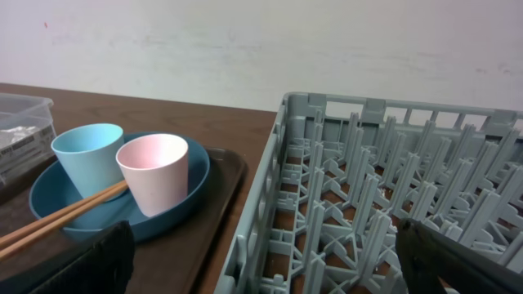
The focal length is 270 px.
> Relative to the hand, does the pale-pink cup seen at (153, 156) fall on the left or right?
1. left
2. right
1
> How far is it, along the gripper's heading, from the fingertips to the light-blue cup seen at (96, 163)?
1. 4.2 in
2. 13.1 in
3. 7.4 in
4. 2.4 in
3
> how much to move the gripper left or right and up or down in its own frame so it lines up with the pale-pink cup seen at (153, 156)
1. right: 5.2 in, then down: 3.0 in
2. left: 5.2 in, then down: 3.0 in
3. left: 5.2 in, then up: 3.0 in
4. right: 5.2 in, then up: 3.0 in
2
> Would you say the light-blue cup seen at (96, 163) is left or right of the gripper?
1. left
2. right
1
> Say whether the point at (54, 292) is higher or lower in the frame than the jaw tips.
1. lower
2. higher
1
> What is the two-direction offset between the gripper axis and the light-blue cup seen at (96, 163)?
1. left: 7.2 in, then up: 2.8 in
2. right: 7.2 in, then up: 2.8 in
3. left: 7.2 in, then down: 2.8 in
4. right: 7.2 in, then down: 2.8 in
3
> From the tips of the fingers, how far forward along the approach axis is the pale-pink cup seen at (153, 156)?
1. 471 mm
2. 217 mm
2
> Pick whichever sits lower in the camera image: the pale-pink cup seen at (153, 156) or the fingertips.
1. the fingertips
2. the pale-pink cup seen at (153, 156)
1
